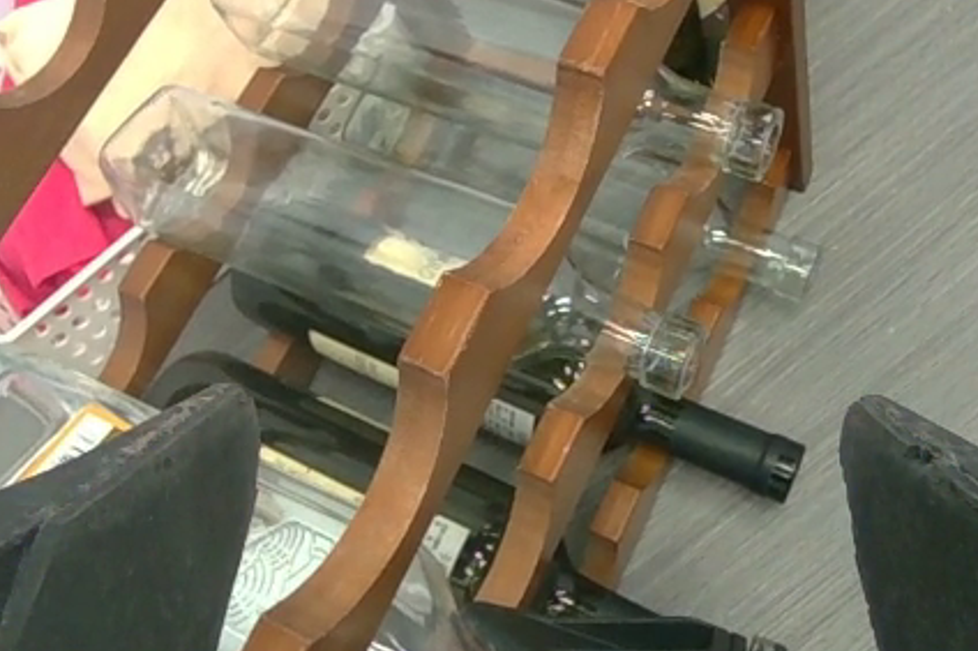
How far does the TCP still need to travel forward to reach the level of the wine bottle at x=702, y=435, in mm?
157 mm
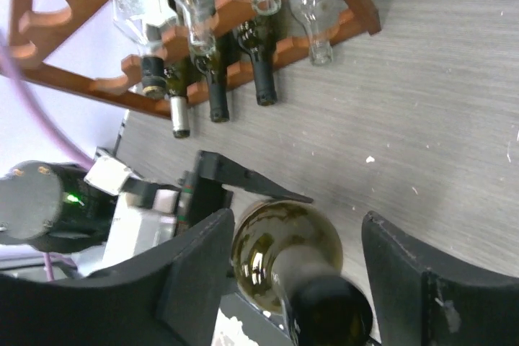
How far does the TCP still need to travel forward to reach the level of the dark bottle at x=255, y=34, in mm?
349 mm
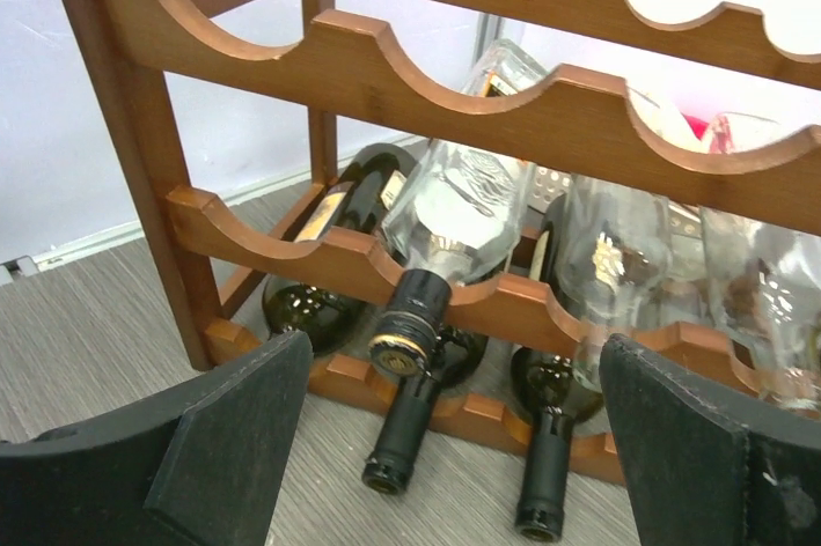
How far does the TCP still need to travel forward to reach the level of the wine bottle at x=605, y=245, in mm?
110 mm
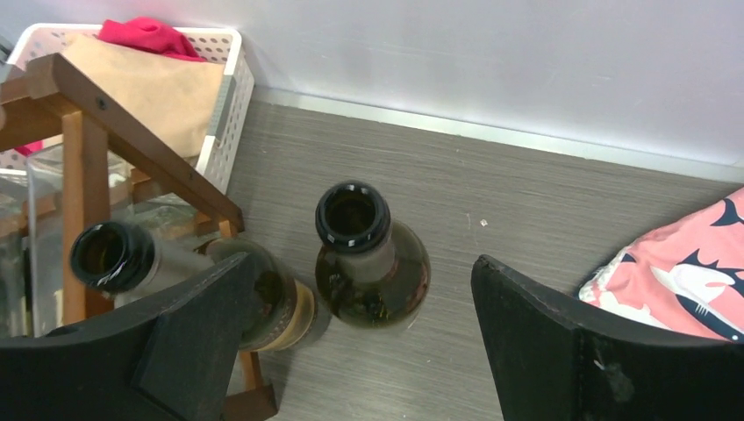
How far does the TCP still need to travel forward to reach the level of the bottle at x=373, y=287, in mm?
21 mm
